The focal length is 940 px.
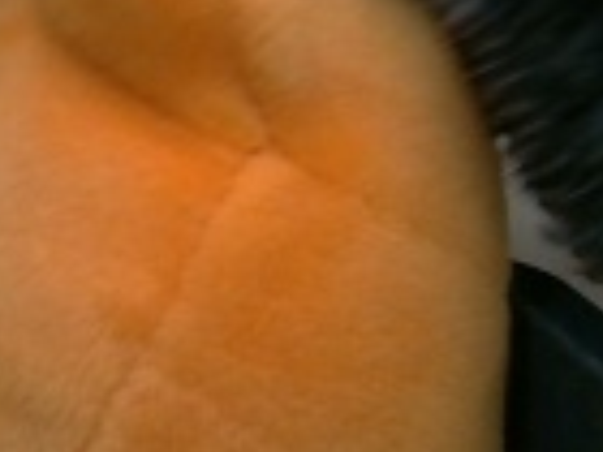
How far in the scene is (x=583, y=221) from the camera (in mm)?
100

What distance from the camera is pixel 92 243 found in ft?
0.228

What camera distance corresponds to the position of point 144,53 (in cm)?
7.5

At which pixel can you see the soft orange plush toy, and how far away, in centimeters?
(161, 363), 6.7 centimeters

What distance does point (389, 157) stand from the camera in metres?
0.078

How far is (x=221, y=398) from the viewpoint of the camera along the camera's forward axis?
6.7 cm

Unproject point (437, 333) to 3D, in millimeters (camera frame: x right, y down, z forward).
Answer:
(10, 8, 76)

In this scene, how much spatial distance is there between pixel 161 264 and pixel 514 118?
4.7 cm

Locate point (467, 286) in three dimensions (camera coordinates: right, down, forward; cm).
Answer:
(1.3, 0.5, 8.0)

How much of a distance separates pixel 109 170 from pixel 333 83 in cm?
1.9

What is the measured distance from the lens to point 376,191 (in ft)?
0.251

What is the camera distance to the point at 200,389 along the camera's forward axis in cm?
6.7

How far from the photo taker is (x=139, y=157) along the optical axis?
7.2cm

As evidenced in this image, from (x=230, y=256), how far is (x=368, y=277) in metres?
0.011
